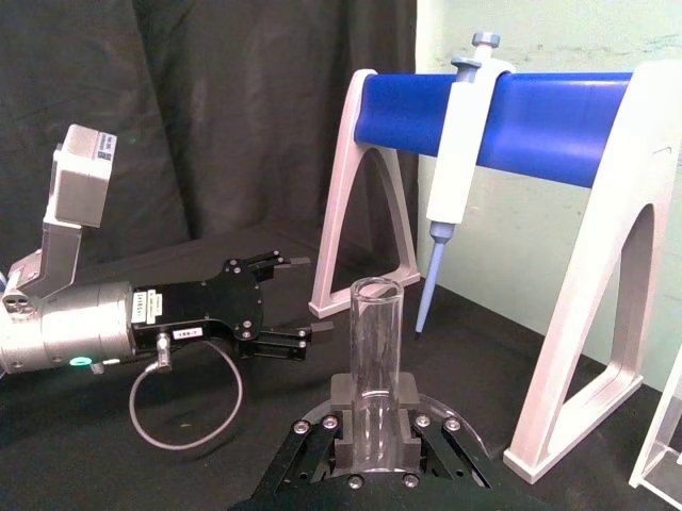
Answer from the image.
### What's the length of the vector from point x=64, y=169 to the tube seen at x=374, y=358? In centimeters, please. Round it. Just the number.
18

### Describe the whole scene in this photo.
A gripper at the bottom of the view holds a clear, open-topped cylindrical tube upright. Behind it, a white and blue pipette hangs from a stand with a blue crossbar and pale legs. On the left, a silver robot arm with a black gripper reaches in toward the middle.

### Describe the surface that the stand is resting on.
The stand rests on a dark, black surface.

